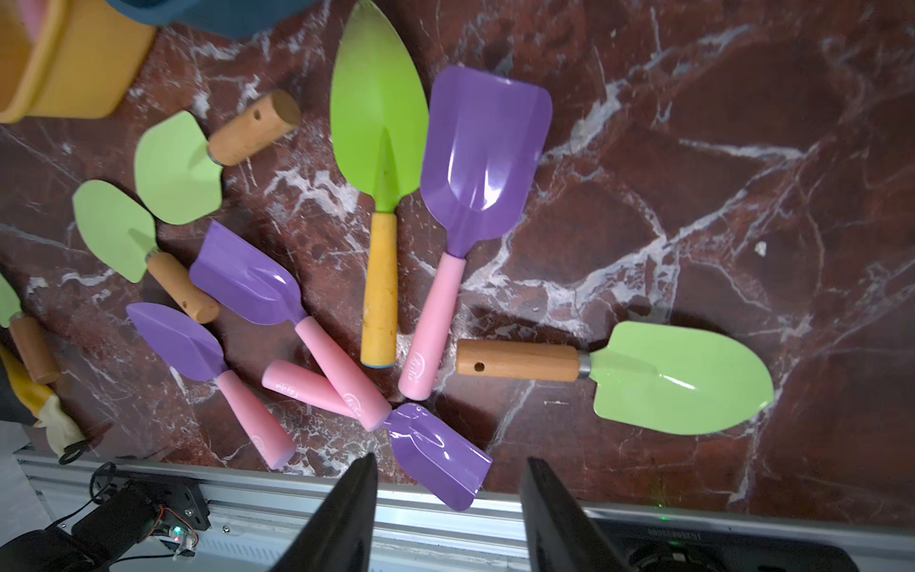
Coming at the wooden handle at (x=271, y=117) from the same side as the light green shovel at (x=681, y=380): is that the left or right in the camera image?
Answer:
right
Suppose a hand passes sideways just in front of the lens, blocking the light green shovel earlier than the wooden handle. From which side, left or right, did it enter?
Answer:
right
